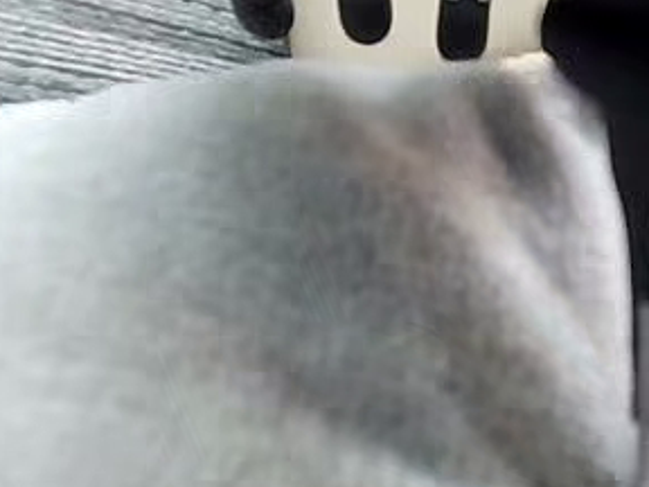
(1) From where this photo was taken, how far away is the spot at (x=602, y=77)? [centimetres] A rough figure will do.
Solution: 5 centimetres
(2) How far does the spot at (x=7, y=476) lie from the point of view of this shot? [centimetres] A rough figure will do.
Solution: 8 centimetres
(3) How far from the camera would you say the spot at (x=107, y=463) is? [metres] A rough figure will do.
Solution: 0.08 metres
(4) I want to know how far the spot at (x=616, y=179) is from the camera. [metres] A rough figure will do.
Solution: 0.06 metres
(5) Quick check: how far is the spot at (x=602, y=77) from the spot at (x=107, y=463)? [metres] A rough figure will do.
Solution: 0.07 metres
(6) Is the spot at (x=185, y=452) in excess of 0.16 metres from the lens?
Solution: nope
